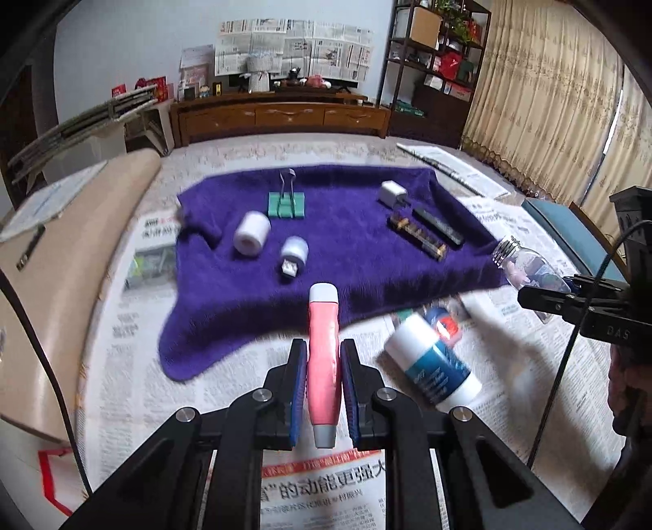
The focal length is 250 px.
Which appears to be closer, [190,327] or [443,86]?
[190,327]

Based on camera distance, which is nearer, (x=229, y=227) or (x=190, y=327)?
(x=190, y=327)

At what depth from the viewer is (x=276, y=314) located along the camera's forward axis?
6.77 inches

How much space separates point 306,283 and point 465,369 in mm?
146

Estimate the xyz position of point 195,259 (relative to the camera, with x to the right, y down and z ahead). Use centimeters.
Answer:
(-10.2, -1.9, 18.3)

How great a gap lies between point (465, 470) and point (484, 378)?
6.71 inches

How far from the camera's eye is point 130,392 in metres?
0.135

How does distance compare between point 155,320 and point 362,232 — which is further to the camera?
point 362,232

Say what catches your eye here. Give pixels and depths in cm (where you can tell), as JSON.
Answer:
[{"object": "beige cushion", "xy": [49, 253]}, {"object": "green binder clip", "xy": [286, 203], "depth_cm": 27.4}, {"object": "black bar", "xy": [438, 226], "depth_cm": 28.6}, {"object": "white charger", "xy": [392, 193], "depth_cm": 30.3}, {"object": "white-and-blue bottle", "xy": [431, 359], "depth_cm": 15.0}, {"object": "gold-black bar", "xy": [417, 236], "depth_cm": 26.6}]

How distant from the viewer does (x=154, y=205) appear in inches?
11.53

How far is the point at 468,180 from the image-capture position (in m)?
0.460

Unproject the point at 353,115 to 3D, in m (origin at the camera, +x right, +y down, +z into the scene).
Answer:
(0.264, -1.429, 1.780)

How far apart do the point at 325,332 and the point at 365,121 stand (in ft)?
7.466

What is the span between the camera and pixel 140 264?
218 mm

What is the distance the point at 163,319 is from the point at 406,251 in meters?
0.248

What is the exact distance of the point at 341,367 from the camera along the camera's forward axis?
106 mm

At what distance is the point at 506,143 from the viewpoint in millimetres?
1713

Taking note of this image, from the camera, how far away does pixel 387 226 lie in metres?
0.287
